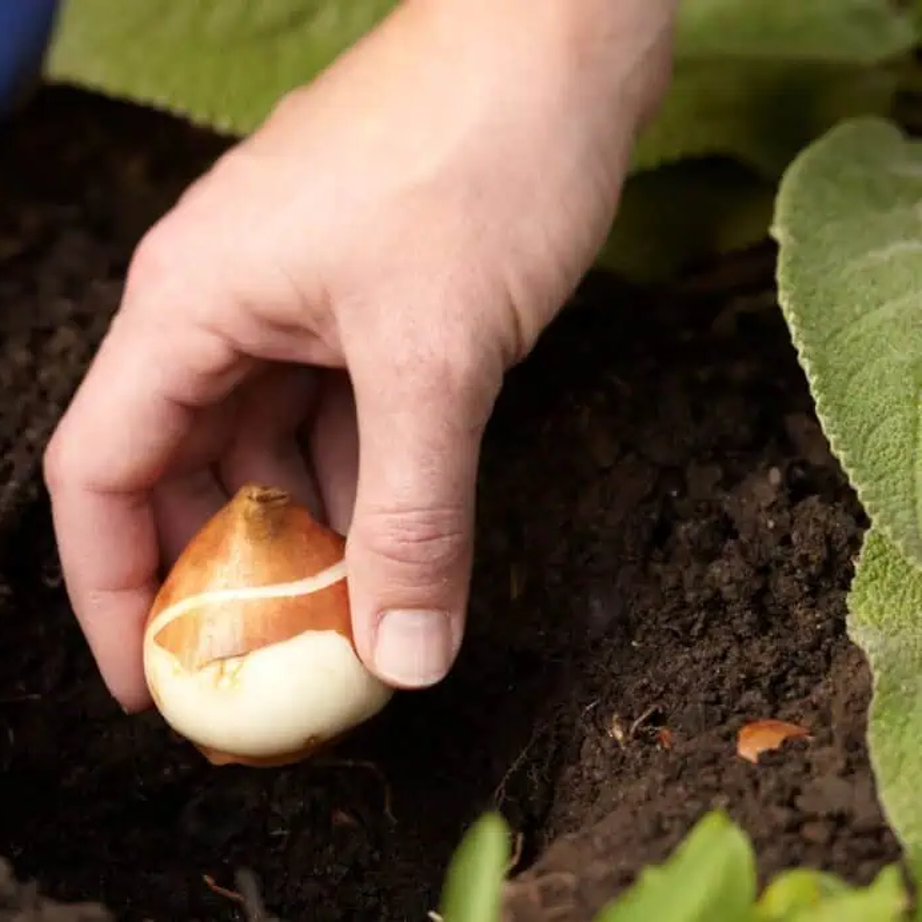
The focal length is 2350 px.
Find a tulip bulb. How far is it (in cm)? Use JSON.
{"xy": [258, 637], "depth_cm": 38.7}
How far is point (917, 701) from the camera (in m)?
0.366
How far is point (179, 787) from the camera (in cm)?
44.0
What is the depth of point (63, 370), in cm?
48.8
